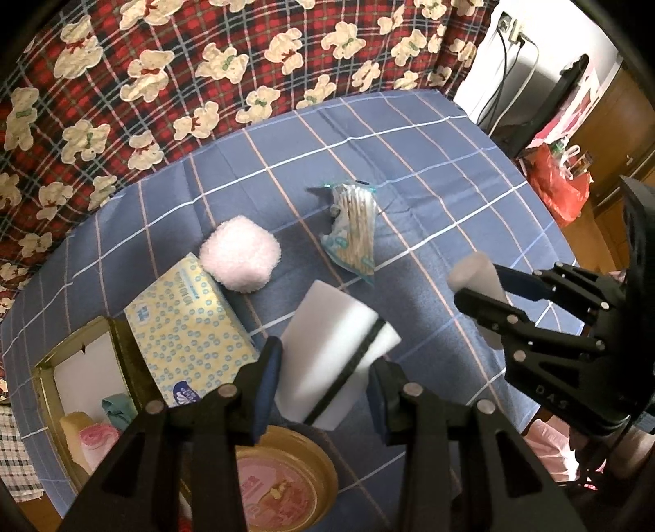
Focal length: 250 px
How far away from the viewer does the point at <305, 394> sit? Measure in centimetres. Approx. 8.9 cm.
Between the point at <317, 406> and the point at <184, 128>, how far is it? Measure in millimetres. Approx. 371 mm.
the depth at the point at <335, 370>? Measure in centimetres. Approx. 8.7 cm.
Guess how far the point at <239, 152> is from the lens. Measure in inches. Approx. 12.0 in.
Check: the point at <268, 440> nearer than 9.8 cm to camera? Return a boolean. False
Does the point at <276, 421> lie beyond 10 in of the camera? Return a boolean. False
